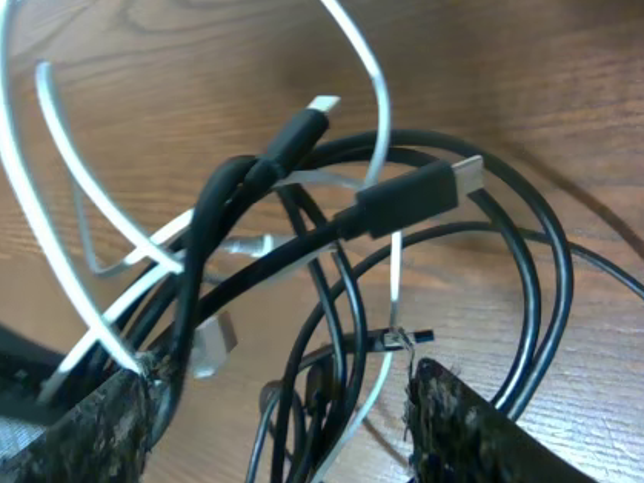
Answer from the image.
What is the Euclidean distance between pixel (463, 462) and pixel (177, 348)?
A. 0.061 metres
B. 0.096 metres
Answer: A
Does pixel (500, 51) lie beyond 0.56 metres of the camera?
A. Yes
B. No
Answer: B
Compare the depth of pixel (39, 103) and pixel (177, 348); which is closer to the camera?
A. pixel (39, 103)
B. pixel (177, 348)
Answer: B
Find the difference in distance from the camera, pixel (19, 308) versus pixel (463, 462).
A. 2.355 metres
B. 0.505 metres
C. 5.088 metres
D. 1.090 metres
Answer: B
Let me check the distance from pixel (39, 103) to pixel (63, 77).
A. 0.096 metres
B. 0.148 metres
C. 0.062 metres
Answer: C
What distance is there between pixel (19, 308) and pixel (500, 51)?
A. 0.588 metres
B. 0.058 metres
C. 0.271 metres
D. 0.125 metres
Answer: A
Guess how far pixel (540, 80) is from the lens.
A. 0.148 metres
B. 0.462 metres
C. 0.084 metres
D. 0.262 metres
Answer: D
